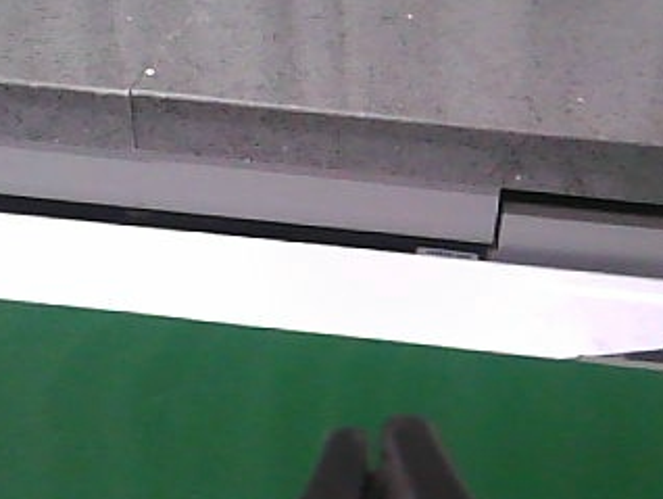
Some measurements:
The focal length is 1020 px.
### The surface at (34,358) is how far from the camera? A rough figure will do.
44cm

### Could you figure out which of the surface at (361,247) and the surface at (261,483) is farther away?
The surface at (361,247)

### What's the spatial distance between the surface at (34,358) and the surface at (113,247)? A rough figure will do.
19cm

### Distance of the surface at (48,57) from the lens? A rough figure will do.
62cm

